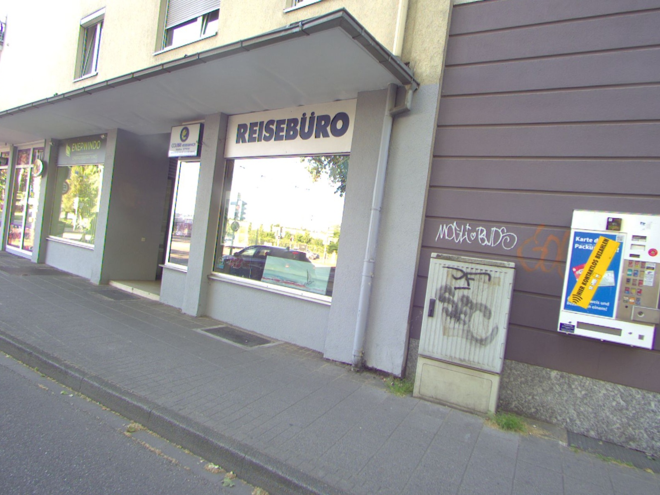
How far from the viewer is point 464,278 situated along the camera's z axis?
12.5 ft

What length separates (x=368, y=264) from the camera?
4.51m

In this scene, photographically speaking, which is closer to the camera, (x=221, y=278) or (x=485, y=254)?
(x=485, y=254)

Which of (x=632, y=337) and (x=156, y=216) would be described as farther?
(x=156, y=216)

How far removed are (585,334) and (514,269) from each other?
0.75 metres

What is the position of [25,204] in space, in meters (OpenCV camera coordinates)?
(-8.73, -1.17, 11.68)

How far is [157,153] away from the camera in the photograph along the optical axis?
363 inches

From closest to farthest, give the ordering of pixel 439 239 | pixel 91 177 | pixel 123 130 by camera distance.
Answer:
pixel 439 239 < pixel 123 130 < pixel 91 177

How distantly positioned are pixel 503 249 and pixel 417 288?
94 centimetres

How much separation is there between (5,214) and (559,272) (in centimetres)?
1500

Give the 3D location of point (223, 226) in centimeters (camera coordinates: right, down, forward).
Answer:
(-174, -33, 663)

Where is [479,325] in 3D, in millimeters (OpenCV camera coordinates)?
(1370, 693, 3721)

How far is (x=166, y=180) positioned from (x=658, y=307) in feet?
29.8

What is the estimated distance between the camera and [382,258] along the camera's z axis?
4.56m

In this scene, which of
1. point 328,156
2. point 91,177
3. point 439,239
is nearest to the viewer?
point 439,239

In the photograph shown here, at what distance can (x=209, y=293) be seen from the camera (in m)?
6.52

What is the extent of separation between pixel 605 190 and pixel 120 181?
8514 mm

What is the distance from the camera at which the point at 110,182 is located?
8.50 metres

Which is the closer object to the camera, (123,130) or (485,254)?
(485,254)

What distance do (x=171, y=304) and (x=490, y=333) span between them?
5458 mm

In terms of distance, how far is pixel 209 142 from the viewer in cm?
659

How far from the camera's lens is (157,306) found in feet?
23.1

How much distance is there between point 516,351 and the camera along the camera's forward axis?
3.86 metres
